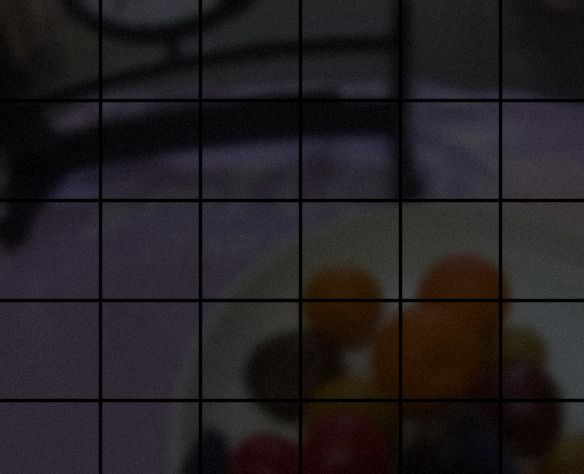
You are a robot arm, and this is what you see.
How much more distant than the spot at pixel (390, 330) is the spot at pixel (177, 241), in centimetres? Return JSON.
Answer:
{"value_cm": 12.4}
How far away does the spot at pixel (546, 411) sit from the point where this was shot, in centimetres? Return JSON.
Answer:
{"value_cm": 13.2}
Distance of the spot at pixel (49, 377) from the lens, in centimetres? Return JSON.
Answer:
{"value_cm": 21.8}
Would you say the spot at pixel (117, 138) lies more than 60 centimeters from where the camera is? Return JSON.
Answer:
{"value": false}
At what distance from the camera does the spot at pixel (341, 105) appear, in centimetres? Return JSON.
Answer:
{"value_cm": 33.7}
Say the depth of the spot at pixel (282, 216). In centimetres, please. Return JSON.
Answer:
{"value_cm": 29.8}
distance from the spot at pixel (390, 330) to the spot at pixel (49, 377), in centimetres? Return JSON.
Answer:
{"value_cm": 18.9}
